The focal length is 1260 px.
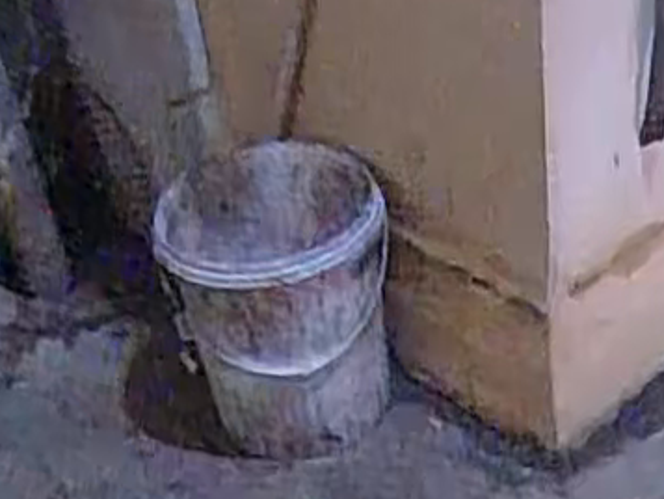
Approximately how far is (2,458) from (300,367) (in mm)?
452

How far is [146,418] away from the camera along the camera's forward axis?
1799 millimetres

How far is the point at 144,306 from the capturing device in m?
1.727

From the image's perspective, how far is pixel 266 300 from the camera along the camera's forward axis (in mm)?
1591

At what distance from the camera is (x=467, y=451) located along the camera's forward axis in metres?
1.727

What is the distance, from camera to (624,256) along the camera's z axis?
171.9 cm

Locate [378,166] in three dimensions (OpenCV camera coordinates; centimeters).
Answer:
(6.1, -10.8, 163.8)

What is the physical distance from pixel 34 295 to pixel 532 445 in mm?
754

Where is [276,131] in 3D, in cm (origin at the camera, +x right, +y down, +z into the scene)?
(-7.5, -16.2, 174.6)

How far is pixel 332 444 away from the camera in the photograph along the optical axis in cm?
169.9

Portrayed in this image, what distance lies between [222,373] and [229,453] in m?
0.131

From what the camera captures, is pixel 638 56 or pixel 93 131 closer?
pixel 638 56

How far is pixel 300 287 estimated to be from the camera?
1577 mm

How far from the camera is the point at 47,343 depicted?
1868 millimetres

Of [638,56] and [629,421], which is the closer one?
[638,56]

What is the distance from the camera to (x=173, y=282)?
64.93 inches

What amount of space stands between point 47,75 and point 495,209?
0.681 m

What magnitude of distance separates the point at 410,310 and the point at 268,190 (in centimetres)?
26.2

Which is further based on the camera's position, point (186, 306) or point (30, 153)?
point (30, 153)

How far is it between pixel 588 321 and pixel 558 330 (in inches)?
2.10

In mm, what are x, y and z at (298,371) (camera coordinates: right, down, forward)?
(-42, 158, 1640)
